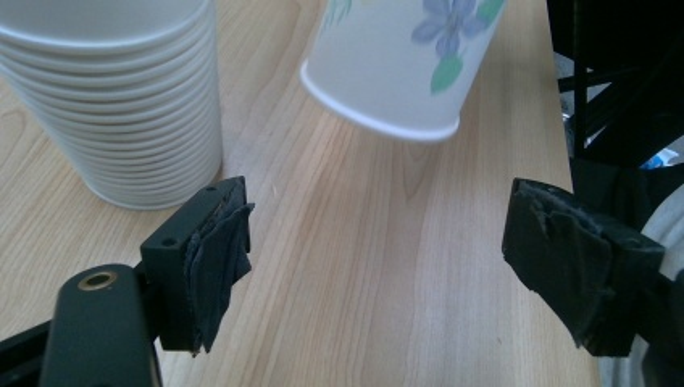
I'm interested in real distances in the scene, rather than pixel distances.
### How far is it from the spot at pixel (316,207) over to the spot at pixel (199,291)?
About 5.4 in.

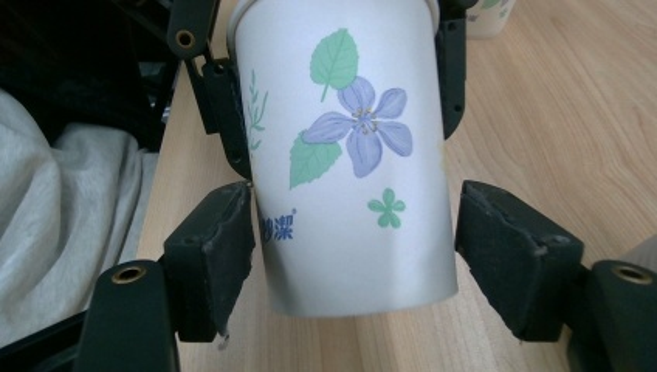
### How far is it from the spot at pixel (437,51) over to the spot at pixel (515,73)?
About 7.6 in.

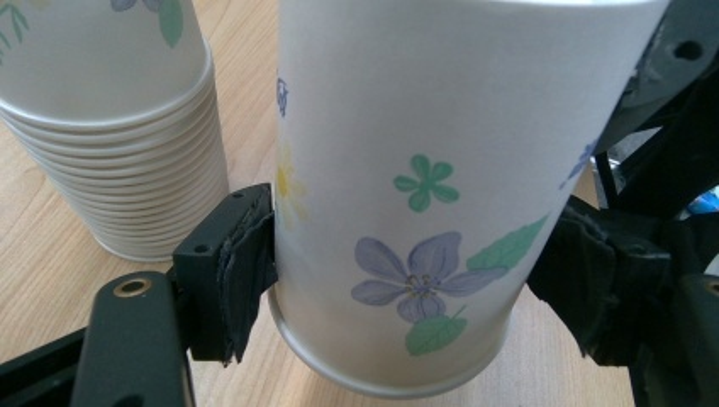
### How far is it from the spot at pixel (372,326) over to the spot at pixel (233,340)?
About 1.2 in.

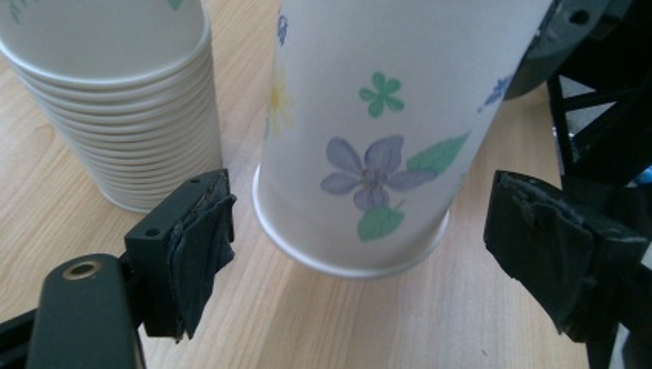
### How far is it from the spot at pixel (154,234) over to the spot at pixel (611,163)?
About 18.5 in.

